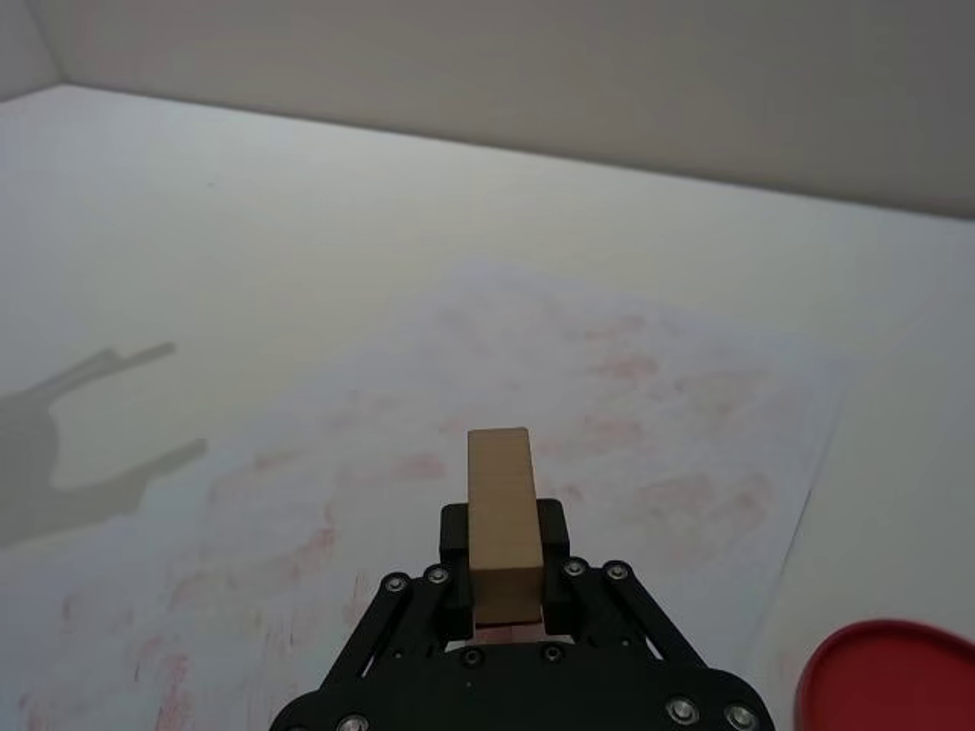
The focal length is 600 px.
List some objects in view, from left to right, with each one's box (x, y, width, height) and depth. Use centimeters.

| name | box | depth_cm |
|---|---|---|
| stained white paper sheet | [0, 268, 842, 463] | 22.8 |
| red plastic lid | [795, 620, 180, 111] | 15.7 |

